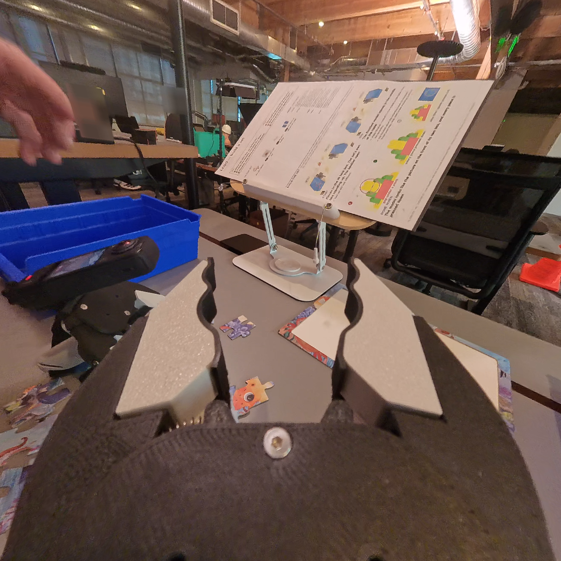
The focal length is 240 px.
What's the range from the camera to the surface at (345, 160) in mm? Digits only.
413

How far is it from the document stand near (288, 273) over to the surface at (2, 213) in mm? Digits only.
514

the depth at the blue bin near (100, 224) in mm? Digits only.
526

